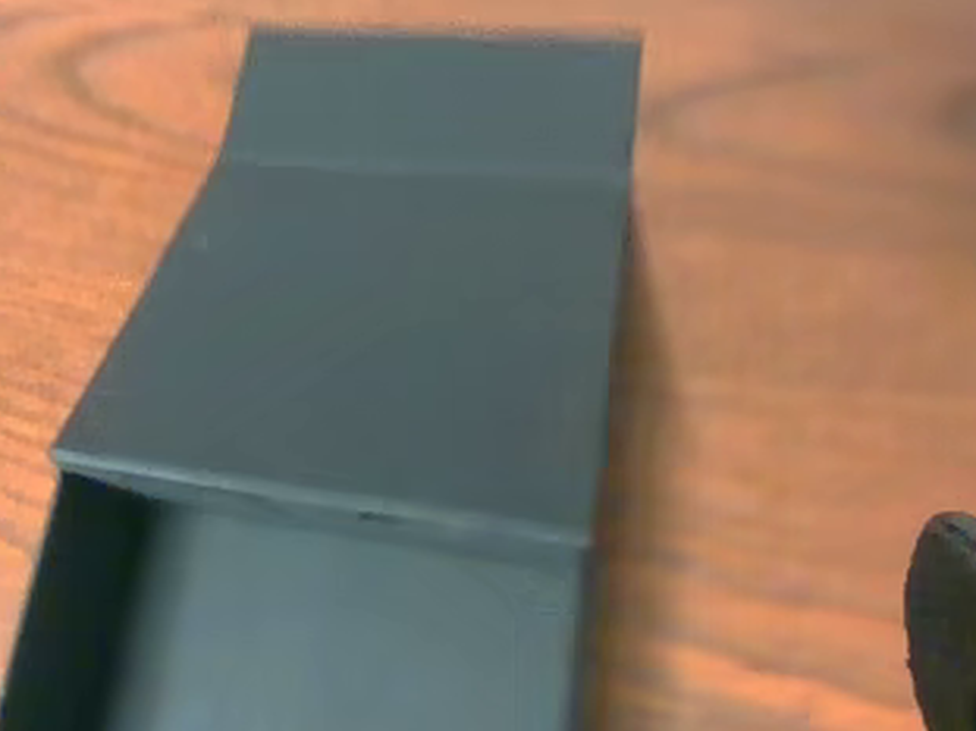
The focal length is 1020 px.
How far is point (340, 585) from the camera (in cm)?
42.0
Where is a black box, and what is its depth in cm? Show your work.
Location: (299, 635)
Edge pixels: (86, 395), (605, 442)
Span in the image = √((605 − 86)² + (442 − 395)²) = 521 px
True span ≈ 19.9 cm
Depth = focal length × true span ÷ span in the image = 1020 × 19.9 ÷ 521 = 39.0 cm
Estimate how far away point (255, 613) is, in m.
0.422
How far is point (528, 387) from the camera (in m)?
0.387
